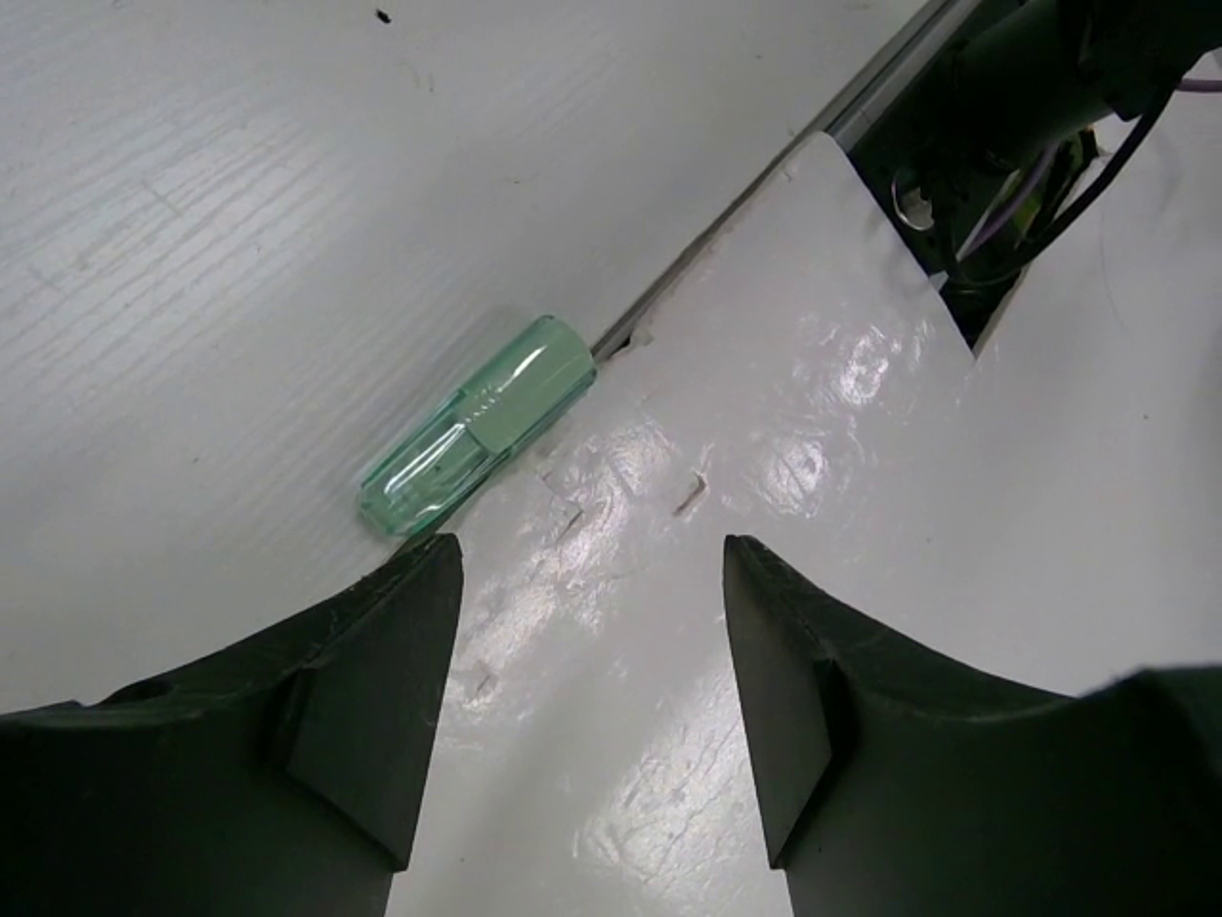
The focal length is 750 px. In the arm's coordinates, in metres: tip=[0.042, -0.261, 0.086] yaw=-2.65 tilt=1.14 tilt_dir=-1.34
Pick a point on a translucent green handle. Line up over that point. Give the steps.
Translucent green handle: pixel (541, 373)
Spot straight below the gripper: (462, 568)
Gap right in the image ~ 0.019 m
Gap up in the image ~ 0.058 m
Image right, in the arm's axes = (cos(yaw), sin(yaw)) = (cos(-2.65), sin(-2.65)) = (-0.882, -0.472)
Image up, in the arm's axes = (-sin(yaw), cos(yaw)) = (0.472, -0.882)
Move = gap right * image right + gap up * image up = 0.019 * (-0.882, -0.472) + 0.058 * (0.472, -0.882) = (0.011, -0.060) m
New position = tip + move = (0.042, -0.261) + (0.011, -0.060) = (0.053, -0.321) m
Distance to move = sqrt(0.011**2 + (-0.060)**2) = 0.061 m
Lined up to begin with (within 0.02 m)? 0.061 >= 0.02, so no
